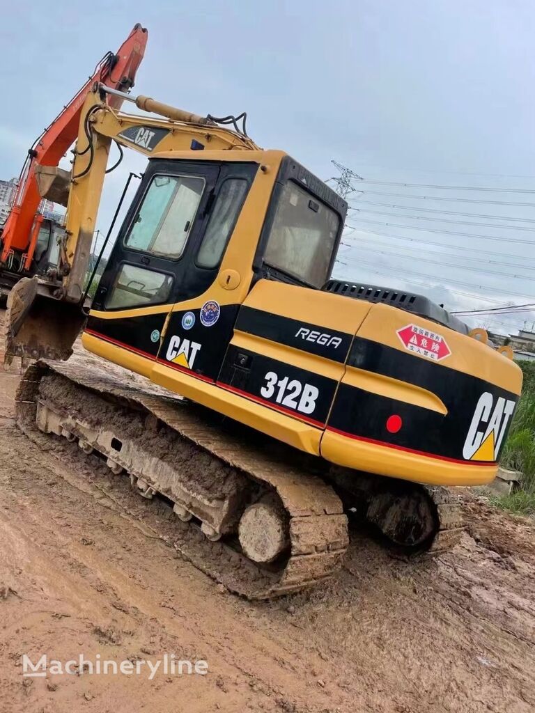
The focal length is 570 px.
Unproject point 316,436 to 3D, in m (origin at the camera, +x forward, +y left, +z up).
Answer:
(3.19, -0.28, -0.45)

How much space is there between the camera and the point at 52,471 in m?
4.70

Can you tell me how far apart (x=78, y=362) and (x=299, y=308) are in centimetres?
729

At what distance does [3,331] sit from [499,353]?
31.7ft

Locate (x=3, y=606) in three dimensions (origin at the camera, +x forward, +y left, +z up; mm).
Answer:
(2775, 1288, -1224)

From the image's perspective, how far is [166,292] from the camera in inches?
165

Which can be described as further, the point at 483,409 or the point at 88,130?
the point at 88,130

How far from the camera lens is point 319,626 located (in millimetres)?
3381

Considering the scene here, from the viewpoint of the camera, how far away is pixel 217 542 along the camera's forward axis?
12.6 feet

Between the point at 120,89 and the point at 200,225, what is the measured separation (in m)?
6.17

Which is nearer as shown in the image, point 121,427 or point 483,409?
point 483,409

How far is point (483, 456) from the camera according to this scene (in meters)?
3.63

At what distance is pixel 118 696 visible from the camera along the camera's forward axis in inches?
94.3

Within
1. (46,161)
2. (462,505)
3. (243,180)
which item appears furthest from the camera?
(46,161)

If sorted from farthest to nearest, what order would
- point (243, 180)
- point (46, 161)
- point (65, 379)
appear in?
point (46, 161), point (65, 379), point (243, 180)

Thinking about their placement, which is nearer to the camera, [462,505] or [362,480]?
[362,480]

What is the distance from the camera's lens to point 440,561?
487 centimetres

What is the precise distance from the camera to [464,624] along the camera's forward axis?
3.82m

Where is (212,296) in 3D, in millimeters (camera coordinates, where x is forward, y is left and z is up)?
(3869, 377, 406)

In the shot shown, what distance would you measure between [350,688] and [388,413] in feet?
4.61

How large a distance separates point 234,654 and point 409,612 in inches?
56.2

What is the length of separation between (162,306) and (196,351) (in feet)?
1.75

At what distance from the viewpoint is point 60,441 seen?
17.3 ft
